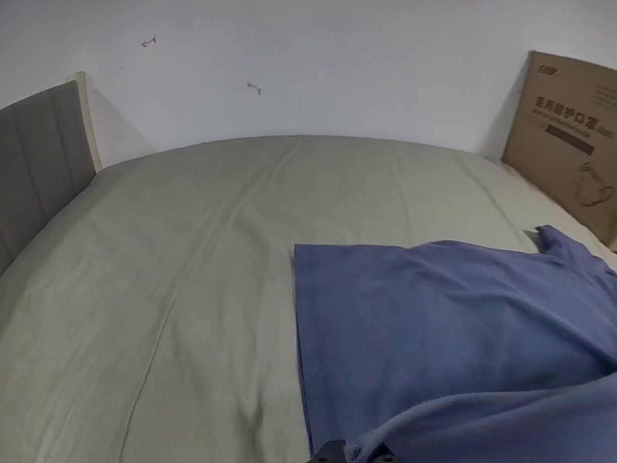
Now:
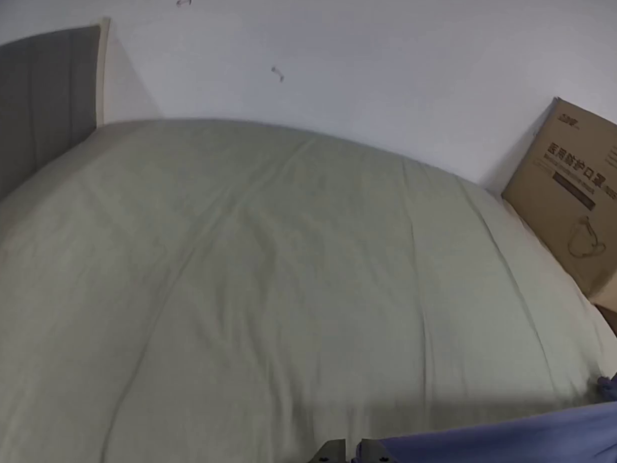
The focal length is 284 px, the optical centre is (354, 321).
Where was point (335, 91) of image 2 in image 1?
[313, 91]
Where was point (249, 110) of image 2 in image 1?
[234, 127]
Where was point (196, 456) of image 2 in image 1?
[205, 450]
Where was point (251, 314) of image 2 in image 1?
[250, 312]
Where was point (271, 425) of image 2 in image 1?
[275, 412]
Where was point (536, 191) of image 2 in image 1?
[534, 149]
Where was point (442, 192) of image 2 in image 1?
[438, 166]
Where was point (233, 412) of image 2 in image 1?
[238, 404]
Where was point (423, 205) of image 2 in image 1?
[419, 182]
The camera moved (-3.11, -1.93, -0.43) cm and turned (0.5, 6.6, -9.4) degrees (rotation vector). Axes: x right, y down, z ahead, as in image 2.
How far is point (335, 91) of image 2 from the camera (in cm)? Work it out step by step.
In image 1: (313, 91)
Lens distortion: too large to triangulate
Estimated depth ≈ 66.5 cm
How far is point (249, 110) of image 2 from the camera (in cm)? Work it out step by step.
In image 1: (234, 127)
Lens distortion: too large to triangulate
Estimated depth ≈ 66.4 cm
